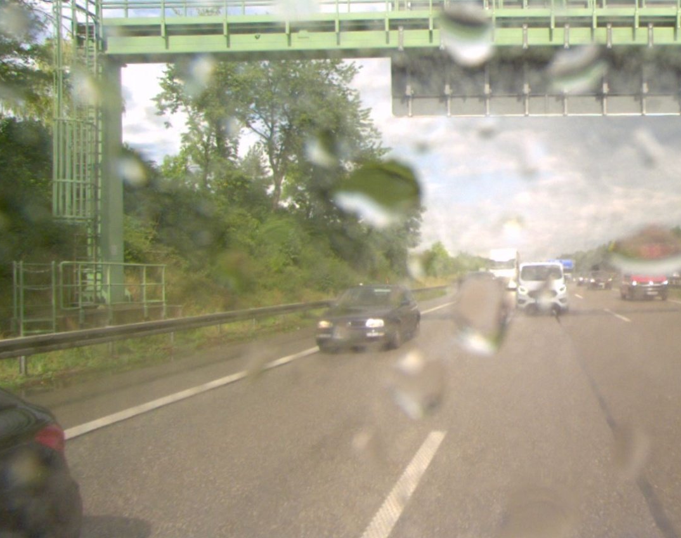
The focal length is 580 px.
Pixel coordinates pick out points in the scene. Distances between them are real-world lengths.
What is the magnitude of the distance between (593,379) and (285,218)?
31.8 metres

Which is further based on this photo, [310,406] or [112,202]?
[112,202]

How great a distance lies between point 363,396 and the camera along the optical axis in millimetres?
8488

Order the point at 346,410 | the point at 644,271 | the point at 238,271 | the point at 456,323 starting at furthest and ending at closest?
the point at 644,271 > the point at 238,271 > the point at 456,323 > the point at 346,410

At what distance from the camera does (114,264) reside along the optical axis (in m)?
17.1

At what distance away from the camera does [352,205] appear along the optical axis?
44255 mm

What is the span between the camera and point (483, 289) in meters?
30.3

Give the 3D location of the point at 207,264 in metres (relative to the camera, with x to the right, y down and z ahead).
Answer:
(-4.60, -0.16, 25.47)

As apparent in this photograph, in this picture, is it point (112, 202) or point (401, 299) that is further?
point (112, 202)

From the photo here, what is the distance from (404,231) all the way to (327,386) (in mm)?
46790

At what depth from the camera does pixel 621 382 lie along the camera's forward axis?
25.2 feet

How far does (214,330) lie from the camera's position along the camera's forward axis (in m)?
17.6

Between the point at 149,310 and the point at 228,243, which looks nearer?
the point at 149,310

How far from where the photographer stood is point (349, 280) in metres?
37.2

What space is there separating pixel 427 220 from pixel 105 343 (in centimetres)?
4670

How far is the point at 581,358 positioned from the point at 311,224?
33525 mm

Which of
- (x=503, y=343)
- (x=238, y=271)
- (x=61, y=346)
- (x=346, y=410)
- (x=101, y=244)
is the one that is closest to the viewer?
(x=346, y=410)

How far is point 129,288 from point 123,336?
5.02m

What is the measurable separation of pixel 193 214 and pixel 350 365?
639 inches

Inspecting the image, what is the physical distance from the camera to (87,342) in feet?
42.0

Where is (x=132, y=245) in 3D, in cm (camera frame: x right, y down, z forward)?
(-589, -71, 2110)

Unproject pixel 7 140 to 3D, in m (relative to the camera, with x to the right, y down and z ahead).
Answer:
(-9.22, -3.81, 21.68)

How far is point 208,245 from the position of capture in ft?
91.0
